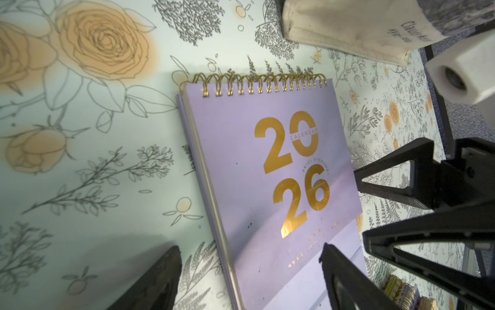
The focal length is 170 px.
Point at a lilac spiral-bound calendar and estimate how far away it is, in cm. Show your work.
Position in the image: (267, 141)
Edge pixels: (250, 77), (302, 267)
Size in the image = sqrt((302 - 250)**2 + (267 - 77)**2) = 197 px
True size ~ 14.3 cm
Distance from the camera = focal length * true size / size in the image = 170 * 14.3 / 197 = 12.3 cm
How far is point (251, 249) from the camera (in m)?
0.12
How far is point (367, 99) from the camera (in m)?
0.25
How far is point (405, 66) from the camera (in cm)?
35.7
